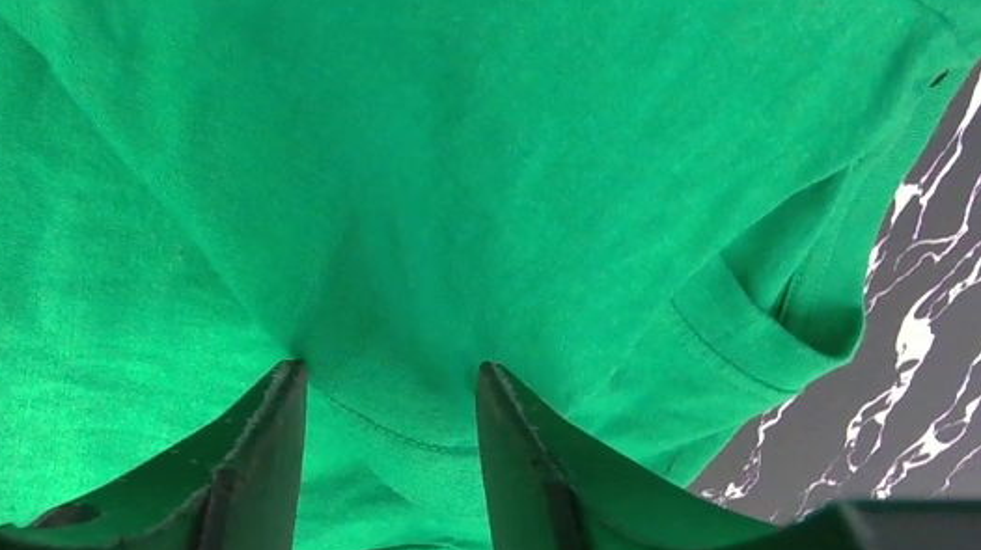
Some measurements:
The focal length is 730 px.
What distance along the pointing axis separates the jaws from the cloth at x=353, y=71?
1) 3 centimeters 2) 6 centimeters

1

